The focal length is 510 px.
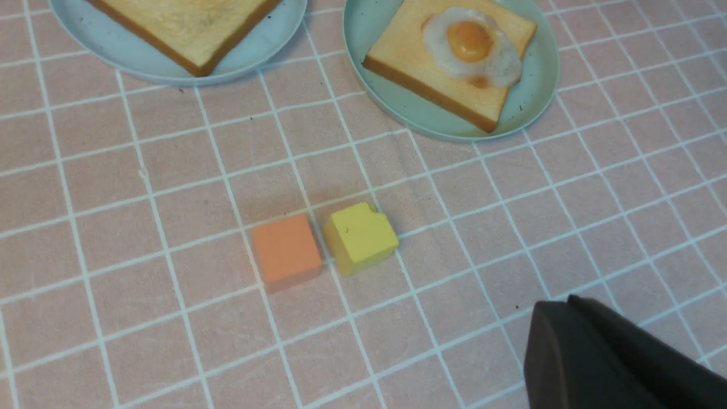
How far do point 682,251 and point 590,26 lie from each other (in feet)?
0.83

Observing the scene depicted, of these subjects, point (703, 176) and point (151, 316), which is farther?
point (703, 176)

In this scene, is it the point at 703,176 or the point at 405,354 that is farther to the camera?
the point at 703,176

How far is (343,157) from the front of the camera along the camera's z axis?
1.309 ft

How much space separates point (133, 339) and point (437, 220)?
227 millimetres

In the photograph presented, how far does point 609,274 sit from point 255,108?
1.036ft

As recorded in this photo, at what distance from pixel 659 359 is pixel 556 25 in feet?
1.68

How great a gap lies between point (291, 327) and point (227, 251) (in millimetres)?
67

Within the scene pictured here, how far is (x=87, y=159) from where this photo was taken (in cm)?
34.7

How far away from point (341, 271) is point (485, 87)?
0.20 metres

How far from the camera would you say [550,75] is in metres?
0.48

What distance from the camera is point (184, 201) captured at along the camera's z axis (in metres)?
0.35

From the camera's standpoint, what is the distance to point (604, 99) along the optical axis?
0.51 metres

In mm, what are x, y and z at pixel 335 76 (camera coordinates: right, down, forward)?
(-26, -111, 424)

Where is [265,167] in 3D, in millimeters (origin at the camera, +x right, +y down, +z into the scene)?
(-76, -32, 380)

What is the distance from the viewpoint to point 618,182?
0.47 metres

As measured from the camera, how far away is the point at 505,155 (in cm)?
44.6

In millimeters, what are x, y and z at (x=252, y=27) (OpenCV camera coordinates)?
(-92, -147, 411)

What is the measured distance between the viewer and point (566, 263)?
16.41 inches

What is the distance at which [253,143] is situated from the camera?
385 mm
